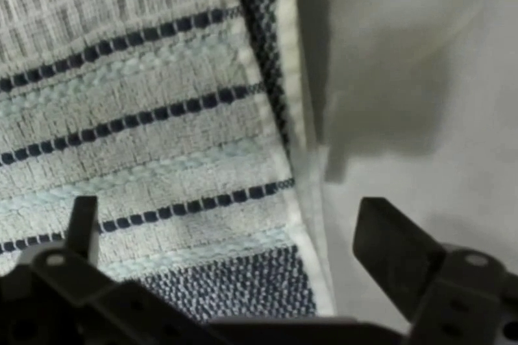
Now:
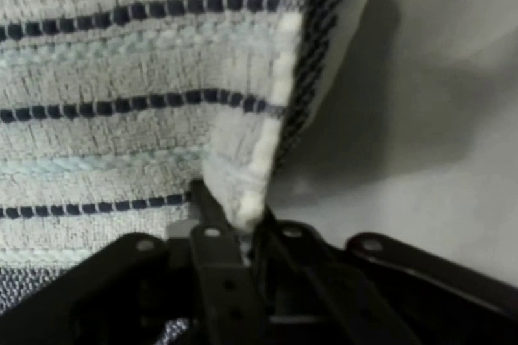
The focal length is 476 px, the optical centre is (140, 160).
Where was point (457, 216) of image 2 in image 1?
[455, 191]
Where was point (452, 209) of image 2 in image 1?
[450, 186]
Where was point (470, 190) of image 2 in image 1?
[461, 166]
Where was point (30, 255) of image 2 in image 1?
hidden
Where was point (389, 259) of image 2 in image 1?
on the gripper
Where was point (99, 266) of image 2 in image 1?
on the gripper
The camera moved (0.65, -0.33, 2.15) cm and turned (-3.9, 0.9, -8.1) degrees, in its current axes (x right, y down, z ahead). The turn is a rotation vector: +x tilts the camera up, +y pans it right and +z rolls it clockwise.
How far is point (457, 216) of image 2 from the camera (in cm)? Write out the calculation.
In image 1: (455, 191)
Lens distortion: small
With the camera's turn undone = (455, 191) rotated by (3.9, -0.9, 8.1) degrees = (438, 201)
Shift in x = 438 - 457 = -19 px
Pixels from centre = 438 - 140 = 298 px
Depth = (focal length · move right - pixels from centre · move ahead) / shift = (476 · 0.65 - 298 · 2.15) / (-19) = (309.4 - 640.7) / (-19) = -331.3 / (-19) = 17.4 cm
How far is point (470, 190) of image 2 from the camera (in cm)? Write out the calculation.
In image 1: (461, 166)
Lens distortion: small
With the camera's turn undone = (461, 166) rotated by (3.9, -0.9, 8.1) degrees = (448, 178)
Shift in x = 448 - 470 = -22 px
Pixels from centre = 448 - 140 = 308 px
Depth = (focal length · move right - pixels from centre · move ahead) / shift = (476 · 0.65 - 308 · 2.15) / (-22) = (309.4 - 662.2) / (-22) = -352.8 / (-22) = 16.0 cm
